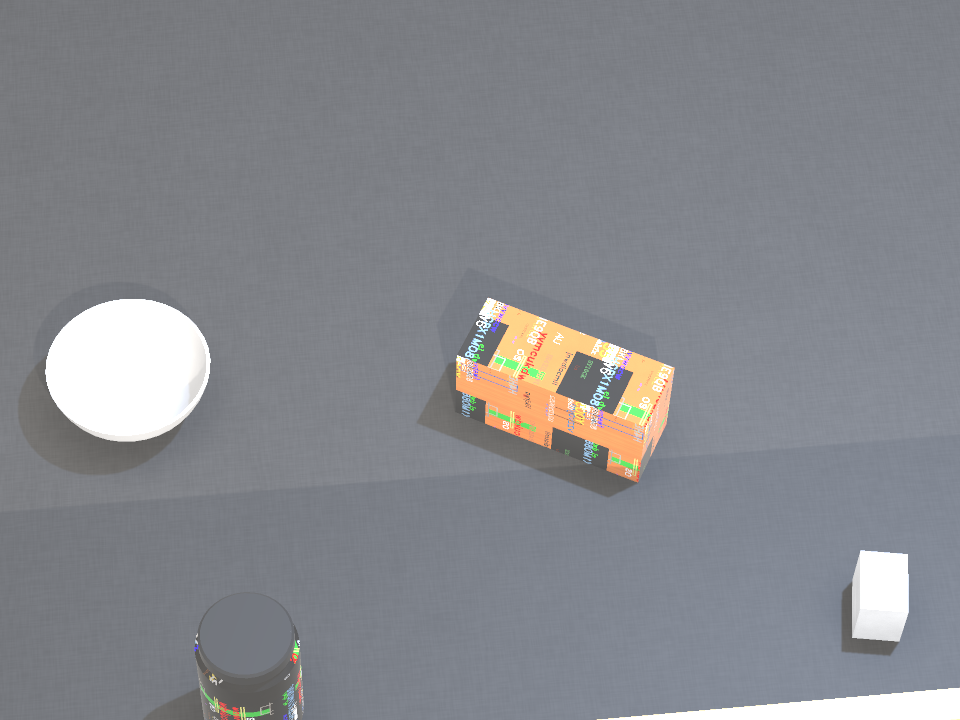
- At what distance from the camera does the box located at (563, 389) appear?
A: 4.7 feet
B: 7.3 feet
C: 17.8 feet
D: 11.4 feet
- B
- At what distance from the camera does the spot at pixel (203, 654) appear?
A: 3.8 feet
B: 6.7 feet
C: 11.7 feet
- B
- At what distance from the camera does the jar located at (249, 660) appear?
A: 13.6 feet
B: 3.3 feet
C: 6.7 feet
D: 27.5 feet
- C
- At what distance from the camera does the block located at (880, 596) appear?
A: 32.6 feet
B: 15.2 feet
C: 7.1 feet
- C
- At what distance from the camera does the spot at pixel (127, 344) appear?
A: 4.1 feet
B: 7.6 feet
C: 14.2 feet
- B
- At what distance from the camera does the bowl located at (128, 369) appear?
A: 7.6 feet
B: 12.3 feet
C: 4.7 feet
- A
